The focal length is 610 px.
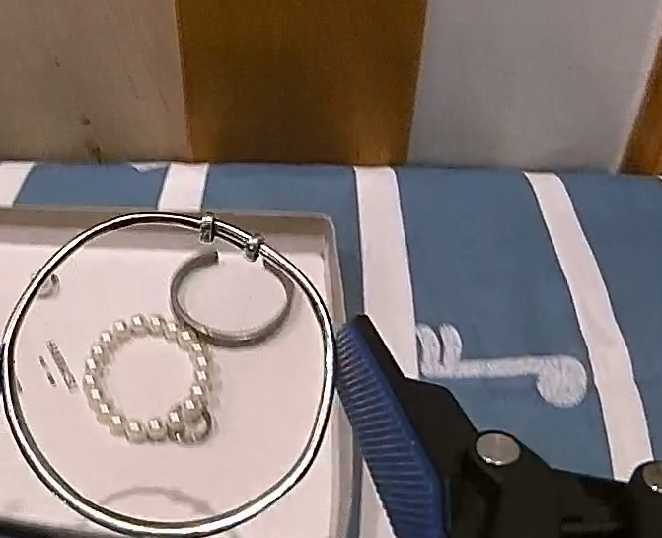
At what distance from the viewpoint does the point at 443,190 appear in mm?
419

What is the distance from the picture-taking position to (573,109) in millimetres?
439

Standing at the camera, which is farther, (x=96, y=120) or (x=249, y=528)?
(x=96, y=120)

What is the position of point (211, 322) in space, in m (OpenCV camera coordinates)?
(-0.063, 0.029, 0.323)

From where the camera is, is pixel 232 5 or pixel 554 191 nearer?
pixel 232 5

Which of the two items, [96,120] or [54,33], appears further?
[96,120]

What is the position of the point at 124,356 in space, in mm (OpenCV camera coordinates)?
(-105, 47, 302)

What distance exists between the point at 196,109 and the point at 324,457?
0.846 feet

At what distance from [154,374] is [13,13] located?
0.277m

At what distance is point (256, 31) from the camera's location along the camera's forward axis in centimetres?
36.9

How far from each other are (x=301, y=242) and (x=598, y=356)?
0.190m

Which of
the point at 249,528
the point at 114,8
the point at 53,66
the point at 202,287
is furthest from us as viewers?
the point at 53,66

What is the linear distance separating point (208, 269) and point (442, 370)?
145 millimetres

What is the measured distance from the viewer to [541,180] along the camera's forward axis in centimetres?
43.5

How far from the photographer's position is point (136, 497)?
0.252 metres

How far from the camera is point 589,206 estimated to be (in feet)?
1.370

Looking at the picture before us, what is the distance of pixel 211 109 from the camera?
0.411 m

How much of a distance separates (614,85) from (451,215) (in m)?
0.177

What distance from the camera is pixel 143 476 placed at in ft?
0.849

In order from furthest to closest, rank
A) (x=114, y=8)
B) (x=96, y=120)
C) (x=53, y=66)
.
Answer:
(x=96, y=120)
(x=53, y=66)
(x=114, y=8)

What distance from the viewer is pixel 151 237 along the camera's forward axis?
0.349 meters

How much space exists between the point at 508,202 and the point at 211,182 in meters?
0.208

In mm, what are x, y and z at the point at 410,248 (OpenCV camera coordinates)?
(50, -12, 377)
